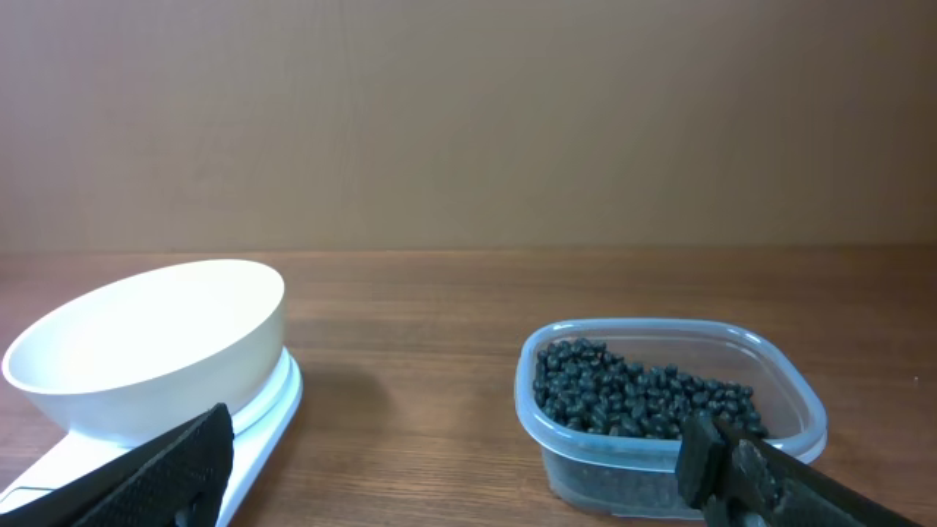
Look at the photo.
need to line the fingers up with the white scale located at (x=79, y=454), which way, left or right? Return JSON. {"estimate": "left"}
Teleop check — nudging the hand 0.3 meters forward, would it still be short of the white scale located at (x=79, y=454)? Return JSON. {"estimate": false}
